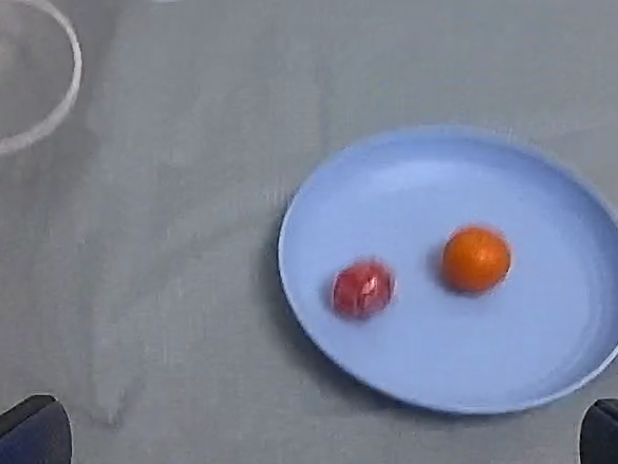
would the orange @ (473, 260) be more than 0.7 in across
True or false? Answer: True
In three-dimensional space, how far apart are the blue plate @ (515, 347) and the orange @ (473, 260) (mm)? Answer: Approx. 51 mm
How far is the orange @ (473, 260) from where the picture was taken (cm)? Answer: Approx. 41 cm
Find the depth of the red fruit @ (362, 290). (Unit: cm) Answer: Approx. 40 cm
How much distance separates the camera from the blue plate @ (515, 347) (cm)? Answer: Approx. 40 cm
